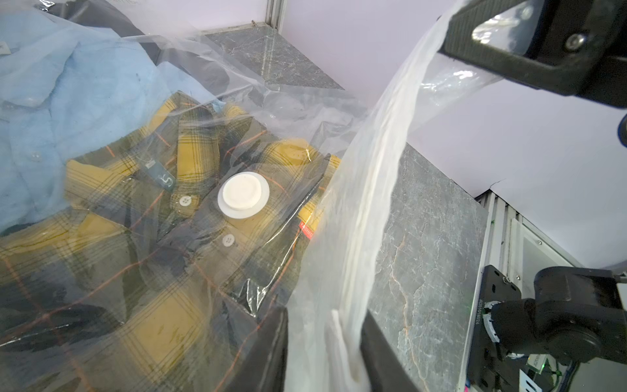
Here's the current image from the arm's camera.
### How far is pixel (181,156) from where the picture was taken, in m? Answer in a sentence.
In this image, the depth of pixel (181,156) is roughly 0.247 metres.

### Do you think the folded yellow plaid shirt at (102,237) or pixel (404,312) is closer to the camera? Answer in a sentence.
The folded yellow plaid shirt at (102,237) and pixel (404,312) differ in depth, and the closer of them is the folded yellow plaid shirt at (102,237).

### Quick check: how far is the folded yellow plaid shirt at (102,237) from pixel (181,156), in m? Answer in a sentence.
The direct distance between the folded yellow plaid shirt at (102,237) and pixel (181,156) works out to 0.100 metres.

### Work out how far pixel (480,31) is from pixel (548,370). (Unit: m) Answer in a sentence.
In the real scene, pixel (480,31) and pixel (548,370) are separated by 0.491 metres, point to point.

